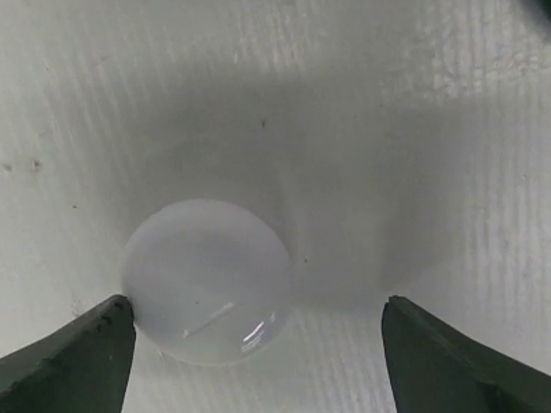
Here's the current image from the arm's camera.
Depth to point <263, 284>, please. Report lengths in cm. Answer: Its depth is about 15.1 cm.
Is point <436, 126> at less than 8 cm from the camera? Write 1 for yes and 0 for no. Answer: 0
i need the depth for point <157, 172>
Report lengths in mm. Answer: Roughly 155 mm from the viewpoint.
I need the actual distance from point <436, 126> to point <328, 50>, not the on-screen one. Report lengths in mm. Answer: That's roughly 34 mm.
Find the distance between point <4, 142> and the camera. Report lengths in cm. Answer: 15.9 cm or so.
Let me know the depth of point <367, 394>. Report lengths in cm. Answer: I'd estimate 16.9 cm.
